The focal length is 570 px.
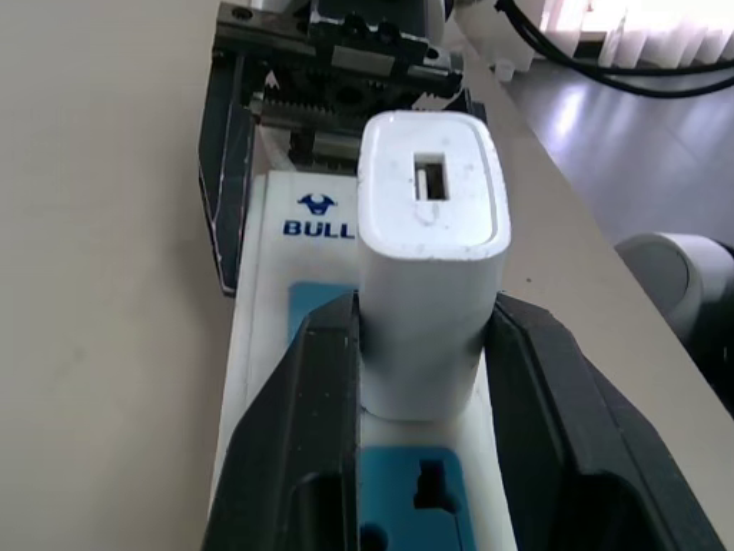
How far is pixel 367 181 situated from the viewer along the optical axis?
0.093m

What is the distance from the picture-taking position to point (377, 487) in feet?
0.320

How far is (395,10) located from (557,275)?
93mm

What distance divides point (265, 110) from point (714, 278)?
28.8 cm

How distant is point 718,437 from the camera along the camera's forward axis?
0.473 ft

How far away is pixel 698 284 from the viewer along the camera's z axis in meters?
0.324

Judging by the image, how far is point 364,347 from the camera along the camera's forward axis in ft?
0.321

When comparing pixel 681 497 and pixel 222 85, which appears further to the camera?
pixel 222 85

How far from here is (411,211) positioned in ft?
0.286

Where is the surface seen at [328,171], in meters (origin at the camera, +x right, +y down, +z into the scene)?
(-0.012, -0.033, 0.180)

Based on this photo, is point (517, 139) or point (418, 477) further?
point (517, 139)

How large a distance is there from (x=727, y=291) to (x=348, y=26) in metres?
0.287

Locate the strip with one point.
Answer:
(281, 341)

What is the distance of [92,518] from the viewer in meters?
0.119

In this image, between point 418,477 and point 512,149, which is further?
point 512,149

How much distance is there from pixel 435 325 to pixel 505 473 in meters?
0.024

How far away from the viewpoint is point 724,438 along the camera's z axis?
0.144m

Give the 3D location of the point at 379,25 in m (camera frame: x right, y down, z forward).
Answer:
(0.004, -0.069, 0.153)
